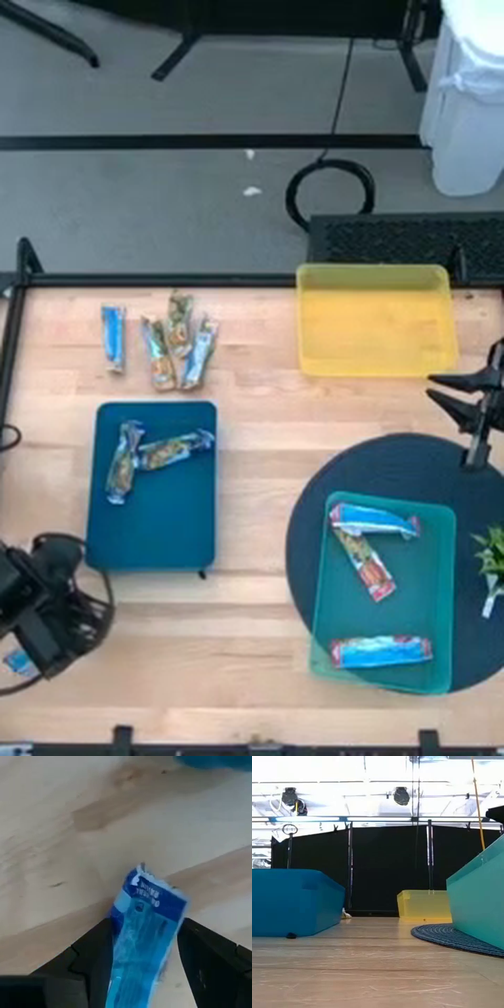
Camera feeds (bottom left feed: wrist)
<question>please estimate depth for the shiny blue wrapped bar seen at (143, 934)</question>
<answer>0.100 m</answer>
